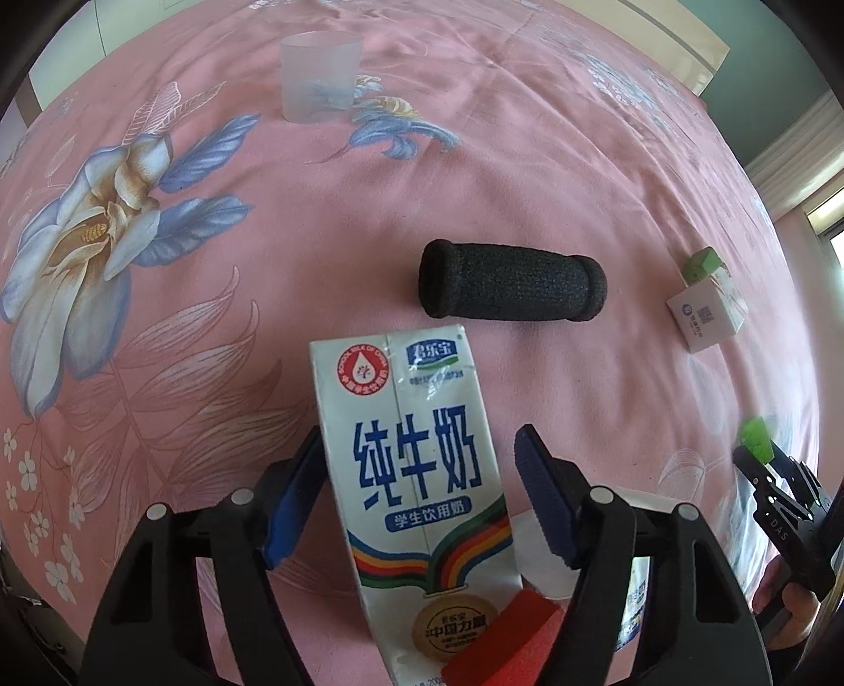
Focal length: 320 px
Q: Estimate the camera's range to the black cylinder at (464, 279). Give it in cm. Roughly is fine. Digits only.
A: 12
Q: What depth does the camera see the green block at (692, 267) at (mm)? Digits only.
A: 201
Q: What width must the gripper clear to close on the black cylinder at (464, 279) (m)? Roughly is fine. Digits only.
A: 0.03
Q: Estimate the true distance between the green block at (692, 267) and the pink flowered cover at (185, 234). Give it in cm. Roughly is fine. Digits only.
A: 36
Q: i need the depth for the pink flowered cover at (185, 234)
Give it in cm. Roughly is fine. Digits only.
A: 12
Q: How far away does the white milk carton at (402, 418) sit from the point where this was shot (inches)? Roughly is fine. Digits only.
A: 3
